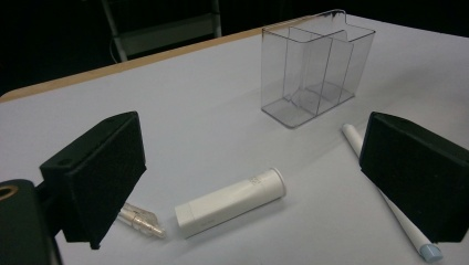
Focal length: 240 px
I need the width of the short white tube @ (x=219, y=207). Answer in cm.

2.3 cm.

How far are the short white tube @ (x=219, y=207) and the long white pen @ (x=428, y=251) from each other?
A: 27.4 cm B: 14.6 cm

B: 14.6 cm

In this picture, how far from the camera is the long white pen @ (x=428, y=251)?
A: 16.1 cm B: 34.6 cm C: 7.5 cm D: 3.5 cm

A: 16.1 cm

What is the distance between the camera and the short white tube @ (x=219, y=207)?
A: 11.1 cm B: 18.4 cm

B: 18.4 cm

